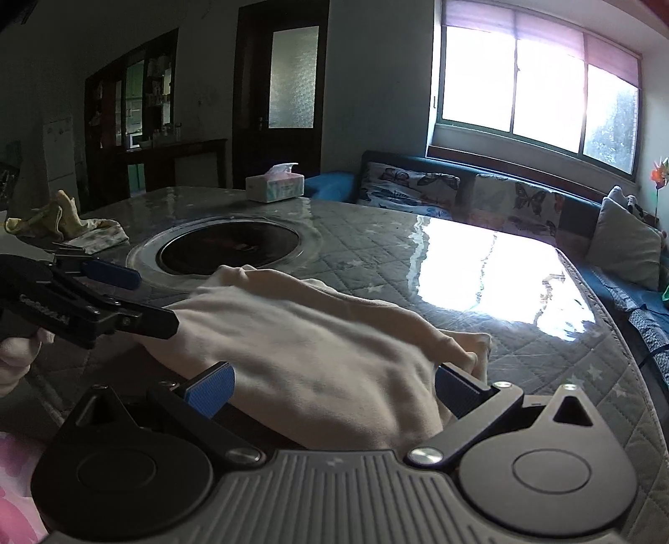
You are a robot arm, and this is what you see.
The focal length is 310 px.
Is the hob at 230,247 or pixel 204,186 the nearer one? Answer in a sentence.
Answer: Comparing how far the hob at 230,247 and pixel 204,186 are from the camera, the nearer is the hob at 230,247.
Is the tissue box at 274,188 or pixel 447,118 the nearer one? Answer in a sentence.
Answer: Comparing how far the tissue box at 274,188 and pixel 447,118 are from the camera, the nearer is the tissue box at 274,188.
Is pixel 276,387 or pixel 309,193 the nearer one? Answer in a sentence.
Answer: Comparing how far pixel 276,387 and pixel 309,193 are from the camera, the nearer is pixel 276,387.
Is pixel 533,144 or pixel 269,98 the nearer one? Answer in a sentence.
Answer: Comparing how far pixel 533,144 and pixel 269,98 are from the camera, the nearer is pixel 533,144.
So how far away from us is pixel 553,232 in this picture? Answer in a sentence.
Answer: The distance from the camera to pixel 553,232 is 1.54 m.
